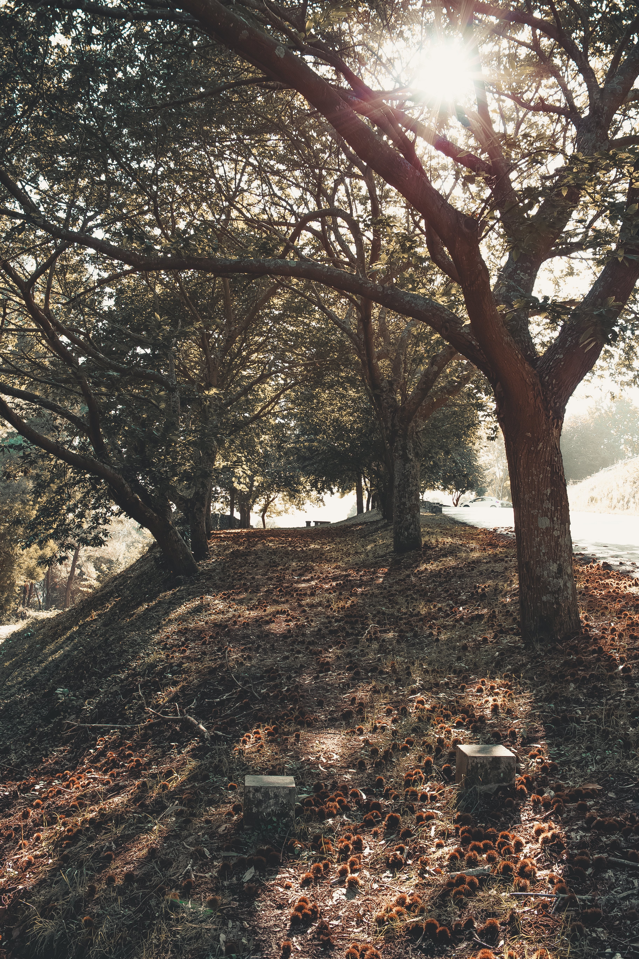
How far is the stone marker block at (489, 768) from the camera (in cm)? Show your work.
Edge pixels: (455, 767), (515, 767)
True span ≈ 38.1 cm
Span in pixels = 515 - 455 = 60 px
Focal length ≈ 550 px
Depth = focal length * true span / span in pixels = 550 * 38.1 / 60 = 349.2 cm
